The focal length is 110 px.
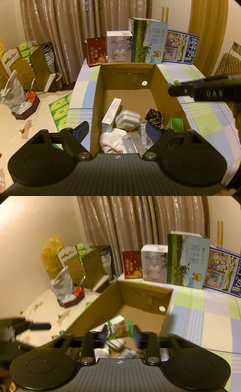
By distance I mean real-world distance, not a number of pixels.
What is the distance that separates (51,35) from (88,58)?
1.122 metres

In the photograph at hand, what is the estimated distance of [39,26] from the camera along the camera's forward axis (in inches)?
43.00

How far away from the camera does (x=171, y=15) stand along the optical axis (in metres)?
0.774

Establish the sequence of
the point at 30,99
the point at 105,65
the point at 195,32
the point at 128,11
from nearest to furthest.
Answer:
the point at 105,65 → the point at 195,32 → the point at 30,99 → the point at 128,11

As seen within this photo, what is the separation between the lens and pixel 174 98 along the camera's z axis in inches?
11.08

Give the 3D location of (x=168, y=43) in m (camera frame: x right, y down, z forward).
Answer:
(0.323, -0.333, 0.614)

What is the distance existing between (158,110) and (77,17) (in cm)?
144.8

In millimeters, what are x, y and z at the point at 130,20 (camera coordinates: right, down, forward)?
(75, -418, 517)

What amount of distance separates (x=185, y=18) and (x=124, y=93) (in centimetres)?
78.1

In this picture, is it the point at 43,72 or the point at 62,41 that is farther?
the point at 62,41

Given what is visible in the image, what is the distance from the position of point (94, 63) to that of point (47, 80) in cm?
83.5

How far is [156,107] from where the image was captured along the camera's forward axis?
420mm

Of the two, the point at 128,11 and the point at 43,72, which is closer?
the point at 43,72

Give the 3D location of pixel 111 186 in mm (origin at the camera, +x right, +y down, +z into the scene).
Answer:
(-3, 40, 37)

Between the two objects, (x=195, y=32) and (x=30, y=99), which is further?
(x=30, y=99)

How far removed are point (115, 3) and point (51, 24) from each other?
86.0 centimetres

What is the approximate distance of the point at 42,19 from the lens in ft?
3.367

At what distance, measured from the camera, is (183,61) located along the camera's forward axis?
691 millimetres

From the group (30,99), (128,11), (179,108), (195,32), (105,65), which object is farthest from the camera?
(128,11)

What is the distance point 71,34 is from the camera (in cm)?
130.0

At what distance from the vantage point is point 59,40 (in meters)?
1.288

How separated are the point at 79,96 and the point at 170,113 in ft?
1.187

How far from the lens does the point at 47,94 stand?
0.871m
